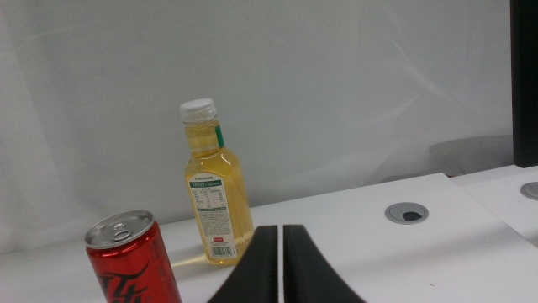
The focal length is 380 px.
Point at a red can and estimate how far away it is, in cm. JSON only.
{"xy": [126, 251], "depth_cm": 30.7}
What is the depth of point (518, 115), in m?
0.400
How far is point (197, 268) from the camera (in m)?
0.482
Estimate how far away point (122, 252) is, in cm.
30.6
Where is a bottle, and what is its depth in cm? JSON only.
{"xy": [213, 175], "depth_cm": 43.2}
